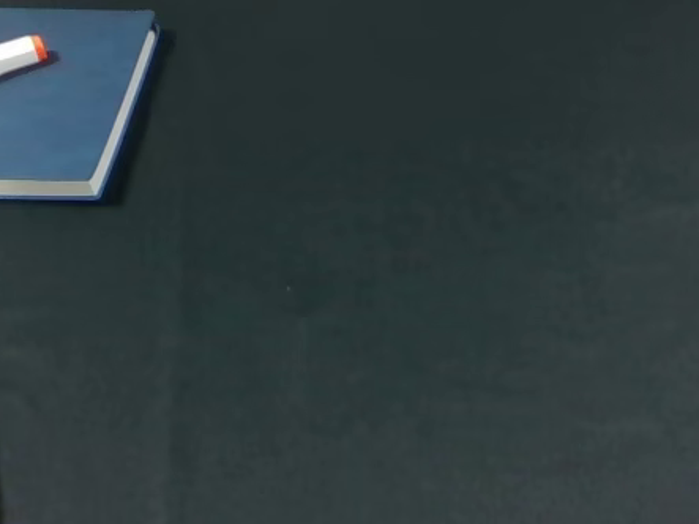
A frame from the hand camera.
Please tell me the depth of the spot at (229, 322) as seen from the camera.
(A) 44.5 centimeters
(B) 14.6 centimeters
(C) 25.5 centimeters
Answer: A
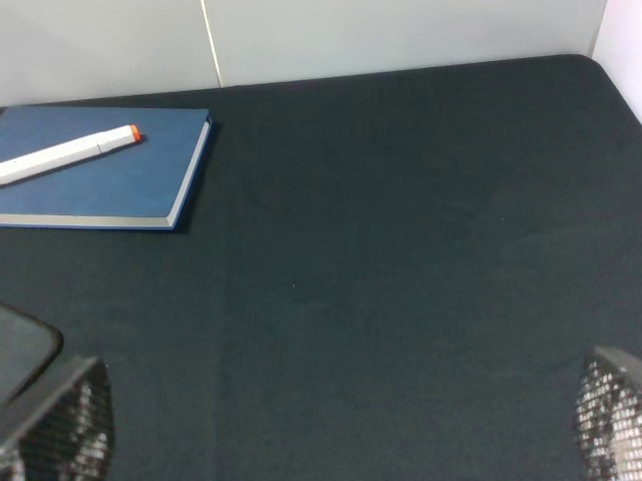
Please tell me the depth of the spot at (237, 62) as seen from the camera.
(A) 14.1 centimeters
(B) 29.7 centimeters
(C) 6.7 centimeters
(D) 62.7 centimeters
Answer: D
